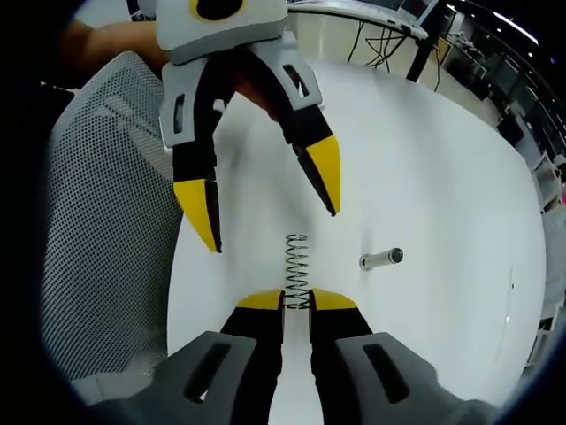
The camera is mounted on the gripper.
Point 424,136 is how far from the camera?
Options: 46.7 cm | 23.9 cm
23.9 cm
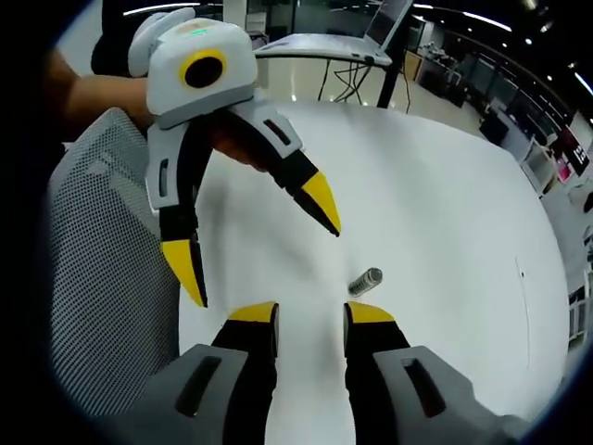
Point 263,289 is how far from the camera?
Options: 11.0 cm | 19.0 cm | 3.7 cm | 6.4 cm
19.0 cm
